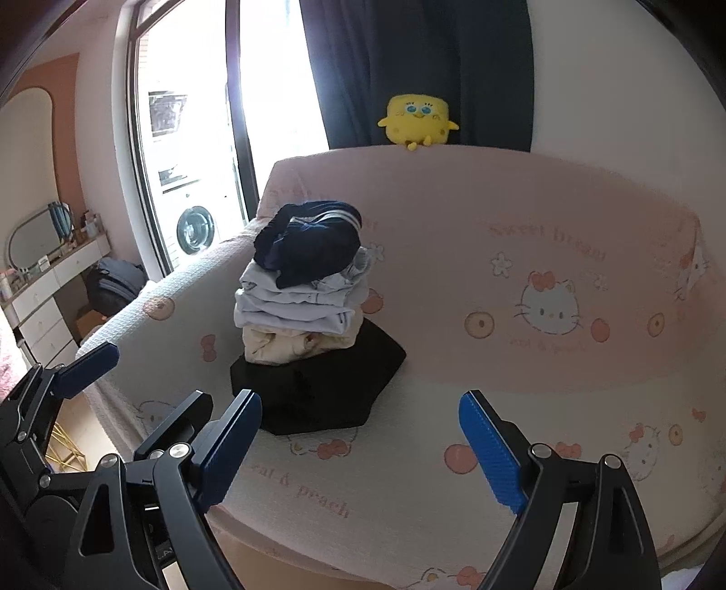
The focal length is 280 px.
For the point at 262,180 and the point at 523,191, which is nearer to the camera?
the point at 523,191

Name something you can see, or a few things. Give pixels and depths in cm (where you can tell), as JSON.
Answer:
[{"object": "dark bag", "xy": [114, 282]}, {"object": "pink sofa", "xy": [522, 363], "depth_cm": 52.7}, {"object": "white dresser", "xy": [50, 291]}]

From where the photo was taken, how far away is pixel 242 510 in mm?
321

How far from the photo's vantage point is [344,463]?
0.39 metres

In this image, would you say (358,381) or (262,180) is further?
(262,180)

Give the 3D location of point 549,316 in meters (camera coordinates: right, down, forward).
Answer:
(0.460, 0.010, 0.578)

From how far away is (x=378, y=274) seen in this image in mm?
719

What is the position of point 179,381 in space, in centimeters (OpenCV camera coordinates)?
(-33.6, 12.9, 43.0)

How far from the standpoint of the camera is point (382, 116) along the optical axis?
641 mm

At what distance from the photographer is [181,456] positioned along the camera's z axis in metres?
0.07

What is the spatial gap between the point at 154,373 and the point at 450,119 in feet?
2.94

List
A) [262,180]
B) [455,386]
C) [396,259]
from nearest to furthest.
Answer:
[455,386] → [396,259] → [262,180]

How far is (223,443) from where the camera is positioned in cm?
7.7

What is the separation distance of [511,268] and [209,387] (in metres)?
0.72

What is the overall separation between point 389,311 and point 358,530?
502mm

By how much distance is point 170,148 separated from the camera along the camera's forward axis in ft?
4.98

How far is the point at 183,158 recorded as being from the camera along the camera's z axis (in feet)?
5.57

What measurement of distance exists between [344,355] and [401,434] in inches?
6.48
